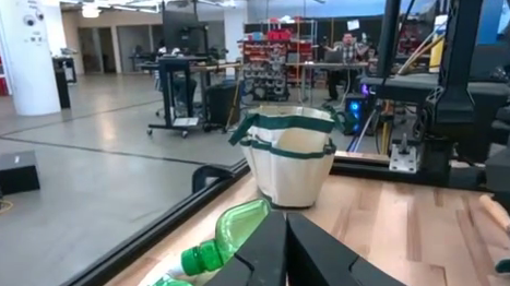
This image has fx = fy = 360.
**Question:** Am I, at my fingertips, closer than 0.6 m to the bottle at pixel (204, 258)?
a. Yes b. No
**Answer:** a

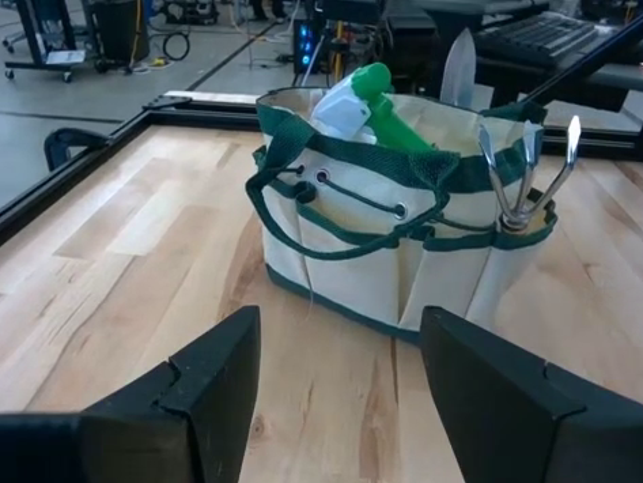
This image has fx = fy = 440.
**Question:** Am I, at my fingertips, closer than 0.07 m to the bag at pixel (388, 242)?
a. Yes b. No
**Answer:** b

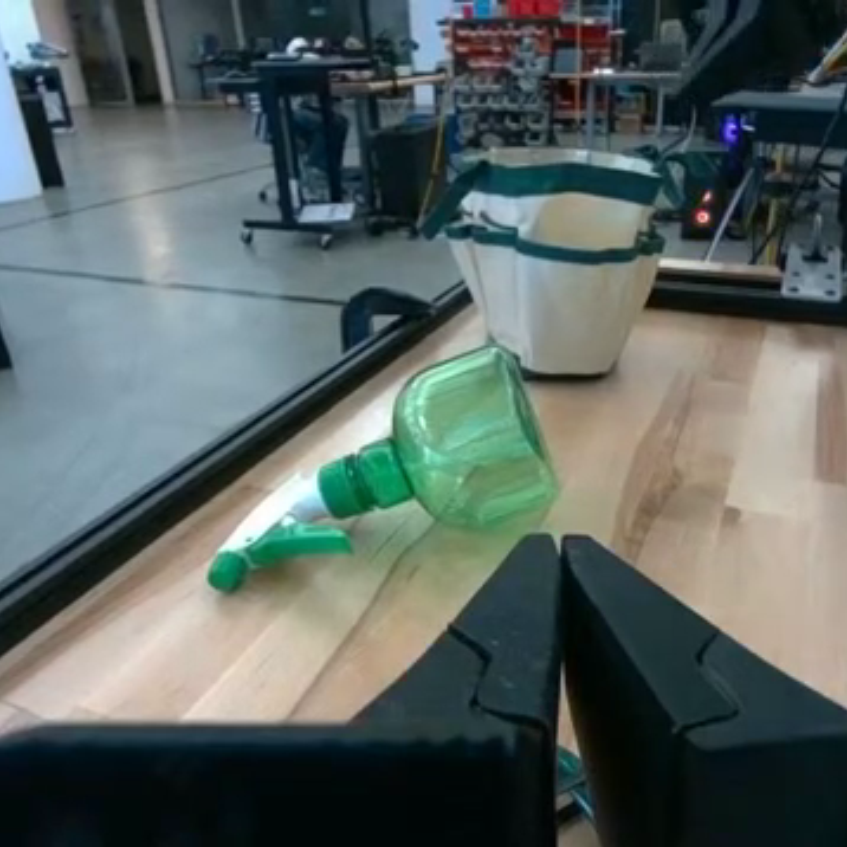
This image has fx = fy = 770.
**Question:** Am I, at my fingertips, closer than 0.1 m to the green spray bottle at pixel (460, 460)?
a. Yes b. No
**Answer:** b

